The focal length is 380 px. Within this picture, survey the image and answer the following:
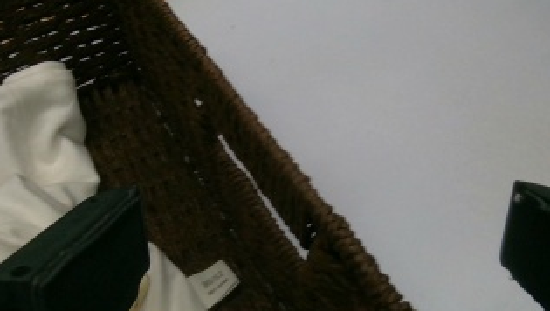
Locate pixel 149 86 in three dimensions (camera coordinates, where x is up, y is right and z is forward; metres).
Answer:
(0.051, -0.092, 0.284)

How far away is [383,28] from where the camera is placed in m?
0.379

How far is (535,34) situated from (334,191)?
30.0 centimetres

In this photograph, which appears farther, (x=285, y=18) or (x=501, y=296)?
(x=285, y=18)

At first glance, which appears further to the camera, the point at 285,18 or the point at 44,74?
the point at 285,18

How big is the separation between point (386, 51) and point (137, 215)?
0.326 m

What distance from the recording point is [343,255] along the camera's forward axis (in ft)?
0.368

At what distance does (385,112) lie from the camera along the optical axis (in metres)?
0.311

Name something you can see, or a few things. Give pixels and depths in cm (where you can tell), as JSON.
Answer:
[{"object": "small label", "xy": [217, 282], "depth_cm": 21.0}, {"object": "basket wall", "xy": [262, 193]}, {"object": "white garment", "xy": [27, 173]}]

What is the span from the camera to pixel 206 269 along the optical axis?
0.215 meters

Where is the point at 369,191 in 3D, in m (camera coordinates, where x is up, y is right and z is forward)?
(-0.025, 0.067, 0.265)

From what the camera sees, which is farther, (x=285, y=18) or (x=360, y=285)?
(x=285, y=18)

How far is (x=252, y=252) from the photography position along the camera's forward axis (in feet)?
0.707

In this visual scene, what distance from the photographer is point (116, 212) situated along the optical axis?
3.01 inches

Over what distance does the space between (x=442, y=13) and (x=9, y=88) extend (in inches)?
15.37

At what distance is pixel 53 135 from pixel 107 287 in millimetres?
203

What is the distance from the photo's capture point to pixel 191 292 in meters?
0.200

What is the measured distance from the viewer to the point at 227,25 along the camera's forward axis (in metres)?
0.369
